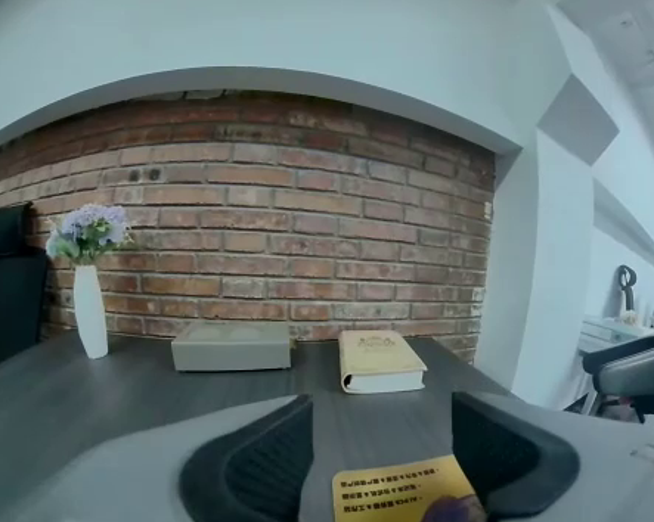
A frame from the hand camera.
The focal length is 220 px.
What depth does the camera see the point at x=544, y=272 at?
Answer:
Around 0.474 m.
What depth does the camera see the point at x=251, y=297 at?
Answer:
Around 0.601 m.
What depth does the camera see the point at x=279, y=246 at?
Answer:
Around 0.603 m.
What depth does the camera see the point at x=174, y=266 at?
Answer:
Around 0.582 m.
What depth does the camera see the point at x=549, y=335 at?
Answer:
Around 0.486 m.
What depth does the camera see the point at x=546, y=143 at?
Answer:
Around 0.463 m.
